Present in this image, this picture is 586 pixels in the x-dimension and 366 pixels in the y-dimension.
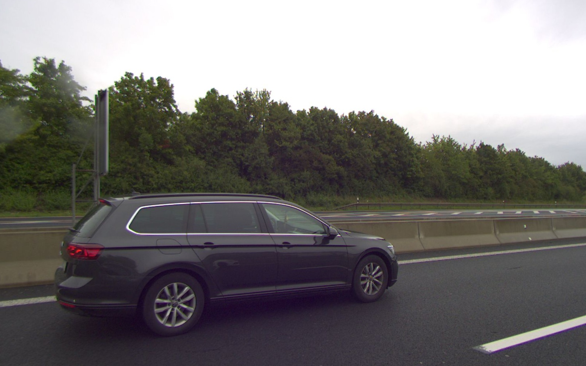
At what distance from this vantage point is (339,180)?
48289mm

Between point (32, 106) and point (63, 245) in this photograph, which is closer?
point (63, 245)

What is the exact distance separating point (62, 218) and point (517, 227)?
13.9 metres

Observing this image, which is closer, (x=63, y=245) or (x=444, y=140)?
(x=63, y=245)

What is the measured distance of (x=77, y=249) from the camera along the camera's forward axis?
11.6ft

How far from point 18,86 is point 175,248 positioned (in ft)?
106

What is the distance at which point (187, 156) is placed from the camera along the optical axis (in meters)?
37.2

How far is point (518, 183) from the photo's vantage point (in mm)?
81923

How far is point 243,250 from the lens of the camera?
4.38 meters

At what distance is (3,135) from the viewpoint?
26.8 meters

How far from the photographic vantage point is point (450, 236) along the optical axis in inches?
450

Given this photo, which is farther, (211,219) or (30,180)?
(30,180)

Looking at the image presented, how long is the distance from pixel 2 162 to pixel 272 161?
25.1m

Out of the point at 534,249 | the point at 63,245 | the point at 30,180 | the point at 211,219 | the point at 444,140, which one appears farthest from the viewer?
the point at 444,140

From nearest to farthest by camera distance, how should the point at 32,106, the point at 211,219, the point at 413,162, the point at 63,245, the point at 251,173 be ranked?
the point at 63,245 → the point at 211,219 → the point at 32,106 → the point at 251,173 → the point at 413,162

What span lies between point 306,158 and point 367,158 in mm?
9633

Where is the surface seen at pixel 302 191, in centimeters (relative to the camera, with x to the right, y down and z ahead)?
(110, 98, 4428)

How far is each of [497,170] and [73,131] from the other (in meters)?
70.3

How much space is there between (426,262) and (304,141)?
126 feet

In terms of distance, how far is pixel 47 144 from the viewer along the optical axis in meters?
29.4

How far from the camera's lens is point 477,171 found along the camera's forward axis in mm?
70411

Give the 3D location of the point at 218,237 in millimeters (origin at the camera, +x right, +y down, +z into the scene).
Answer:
(-852, 591, 4329)

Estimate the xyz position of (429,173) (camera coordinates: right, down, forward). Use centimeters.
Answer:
(2160, -145, 6206)
